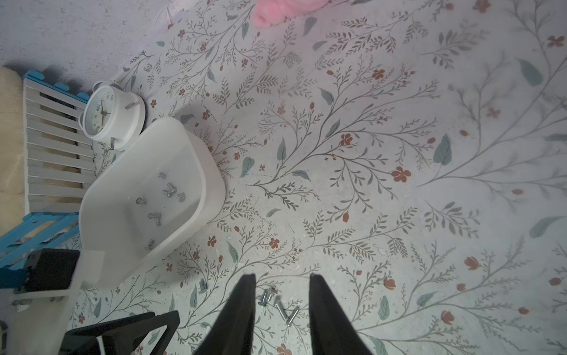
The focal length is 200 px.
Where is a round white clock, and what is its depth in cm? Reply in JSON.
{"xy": [111, 121], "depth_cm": 35.6}
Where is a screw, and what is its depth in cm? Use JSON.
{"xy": [296, 311], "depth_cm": 24.9}
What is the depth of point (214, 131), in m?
0.341
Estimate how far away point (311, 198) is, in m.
0.268
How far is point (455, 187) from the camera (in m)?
0.216
